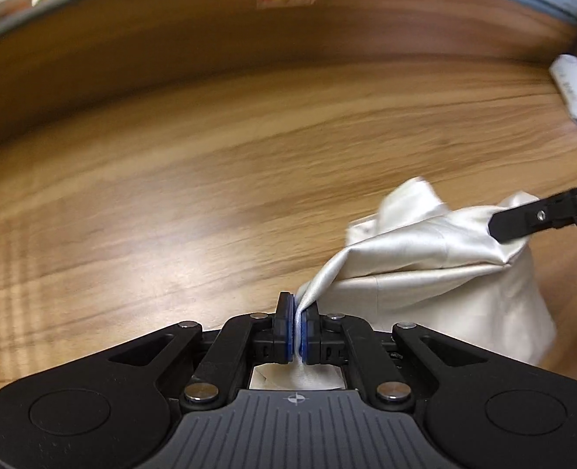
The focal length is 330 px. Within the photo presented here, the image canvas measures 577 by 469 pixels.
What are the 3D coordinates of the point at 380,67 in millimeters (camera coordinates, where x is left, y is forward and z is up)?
(-98, 306, 177)

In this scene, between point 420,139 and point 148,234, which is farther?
point 420,139

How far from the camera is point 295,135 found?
0.255 m

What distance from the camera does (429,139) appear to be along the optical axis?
26.9cm

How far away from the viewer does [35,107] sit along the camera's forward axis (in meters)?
0.231

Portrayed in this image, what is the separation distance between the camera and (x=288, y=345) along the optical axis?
9.5 cm

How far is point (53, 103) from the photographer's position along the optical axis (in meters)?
0.239

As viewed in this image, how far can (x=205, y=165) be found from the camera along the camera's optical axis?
23.5 centimetres

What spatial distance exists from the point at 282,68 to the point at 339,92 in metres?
0.061

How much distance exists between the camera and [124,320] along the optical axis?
0.185 meters

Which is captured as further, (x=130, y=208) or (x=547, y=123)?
(x=547, y=123)

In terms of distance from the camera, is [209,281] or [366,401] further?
[209,281]

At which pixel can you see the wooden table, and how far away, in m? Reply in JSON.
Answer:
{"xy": [159, 192], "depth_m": 0.223}

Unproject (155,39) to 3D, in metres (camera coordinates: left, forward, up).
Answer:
(0.119, 0.234, 0.171)

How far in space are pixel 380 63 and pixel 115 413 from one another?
14.40 inches

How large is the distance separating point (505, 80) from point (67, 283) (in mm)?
540

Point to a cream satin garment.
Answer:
[431,276]

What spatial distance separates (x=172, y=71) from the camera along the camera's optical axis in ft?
0.890

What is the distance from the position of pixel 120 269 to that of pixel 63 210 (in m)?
0.076

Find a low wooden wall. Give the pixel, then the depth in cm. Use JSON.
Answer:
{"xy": [248, 31], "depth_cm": 26.0}
